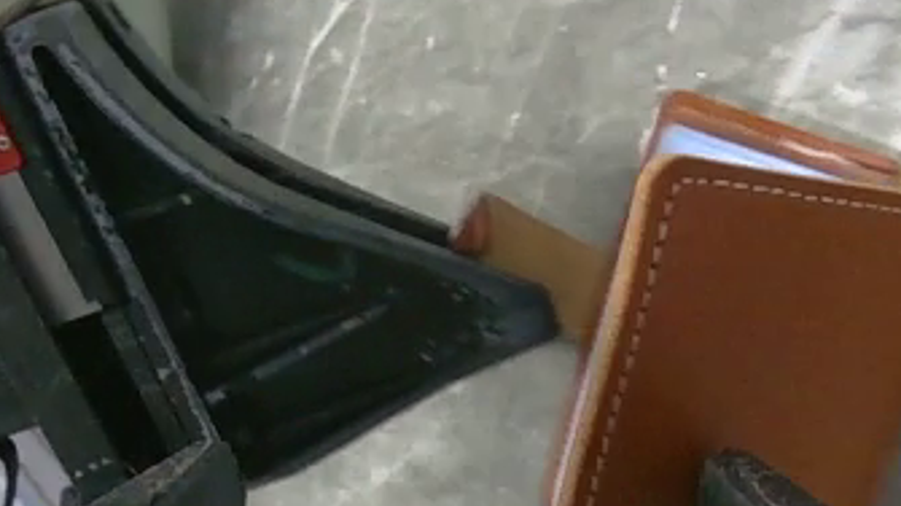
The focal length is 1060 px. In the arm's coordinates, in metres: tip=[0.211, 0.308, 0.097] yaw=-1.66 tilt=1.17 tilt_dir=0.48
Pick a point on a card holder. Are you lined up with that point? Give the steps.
Card holder: at (767, 321)
Spot straight below the gripper: (848, 431)
Gap right in the picture ≈ 0.025 m, ignoring height (the point only appears left of the landing spot because of the viewpoint)
Gap up in the picture ≈ 0.019 m
Picture right, in the arm's axes = (cos(yaw), sin(yaw)) = (cos(-1.66), sin(-1.66)) = (-0.089, -0.996)
Picture up, in the arm's axes = (-sin(yaw), cos(yaw)) = (0.996, -0.089)
Move = gap right × picture right + gap up × picture up = 0.025 × (-0.089, -0.996) + 0.019 × (0.996, -0.089) = (0.017, -0.027) m
Target = tip + move = (0.211, 0.308) + (0.017, -0.027) = (0.228, 0.281) m
Length of the move = √(0.017² + (-0.027)²) = 0.032 m
Lined up (within 0.02 m)? 0.032 ≥ 0.02, so no
